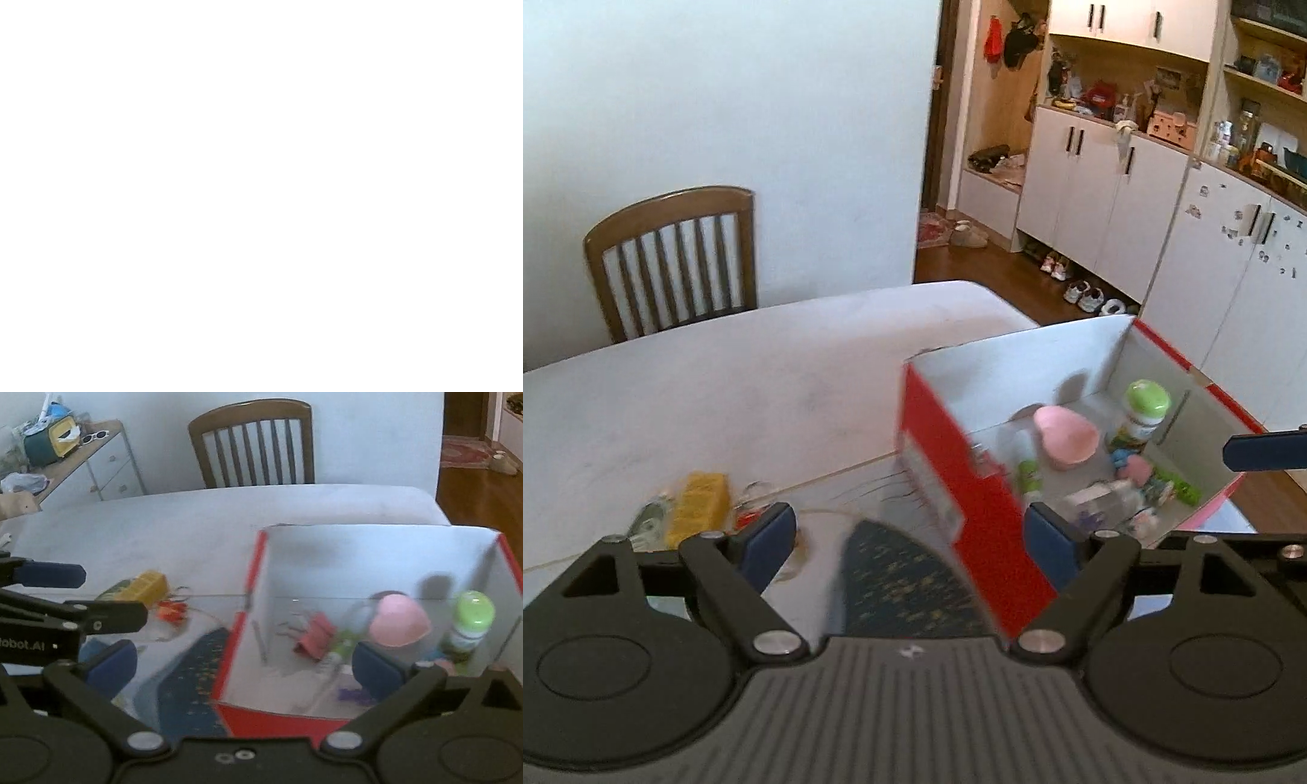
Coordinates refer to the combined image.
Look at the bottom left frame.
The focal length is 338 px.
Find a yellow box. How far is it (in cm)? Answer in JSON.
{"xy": [143, 587], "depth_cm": 45.4}
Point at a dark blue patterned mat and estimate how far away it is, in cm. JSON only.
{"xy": [190, 682], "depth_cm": 36.3}
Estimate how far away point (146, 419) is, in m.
1.244
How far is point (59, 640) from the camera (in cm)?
13.4
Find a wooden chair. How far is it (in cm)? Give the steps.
Position in the image: (254, 442)
Opposite edges: (191, 446), (313, 439)
Size in pixels = sqrt((313 - 191)**2 + (446 - 439)**2) = 122 px
Physical size ~ 45.2 cm
Depth = focal length * physical size / size in pixels = 338 * 45.2 / 122 = 125.2 cm
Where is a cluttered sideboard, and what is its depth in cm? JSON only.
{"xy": [64, 464], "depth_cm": 103.2}
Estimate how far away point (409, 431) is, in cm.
112.1
